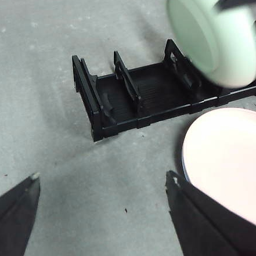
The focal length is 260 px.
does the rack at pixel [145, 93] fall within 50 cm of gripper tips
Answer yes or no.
yes
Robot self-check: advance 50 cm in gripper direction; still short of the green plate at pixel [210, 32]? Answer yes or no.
no
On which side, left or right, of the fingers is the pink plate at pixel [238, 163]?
right
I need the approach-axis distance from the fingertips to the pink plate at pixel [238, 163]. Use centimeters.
24.8 cm
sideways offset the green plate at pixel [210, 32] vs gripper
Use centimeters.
11.0 cm to the right
